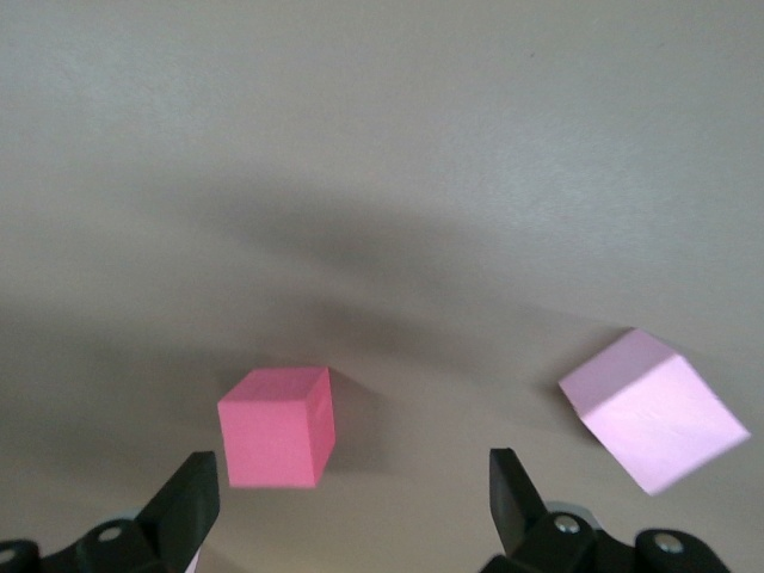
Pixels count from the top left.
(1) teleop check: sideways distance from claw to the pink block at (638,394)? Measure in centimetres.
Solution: 14.9 cm right
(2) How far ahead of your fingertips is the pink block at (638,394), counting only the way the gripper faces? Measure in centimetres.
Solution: 8.3 cm
